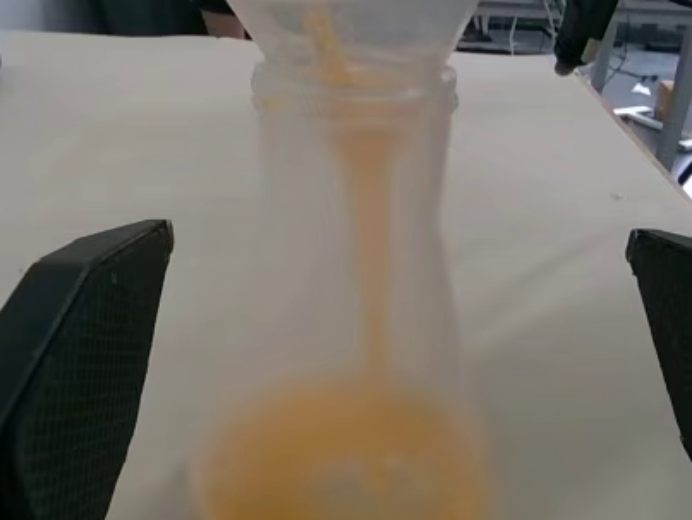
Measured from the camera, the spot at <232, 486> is 208 millimetres away.
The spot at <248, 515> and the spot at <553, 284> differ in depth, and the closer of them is the spot at <248, 515>.
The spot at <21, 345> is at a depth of 64 millimetres.
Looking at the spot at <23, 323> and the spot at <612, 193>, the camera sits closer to the spot at <23, 323>.
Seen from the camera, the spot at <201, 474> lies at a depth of 212 millimetres.
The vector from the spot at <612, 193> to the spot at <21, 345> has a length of 411 millimetres.
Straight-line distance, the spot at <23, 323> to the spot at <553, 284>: 282 millimetres.
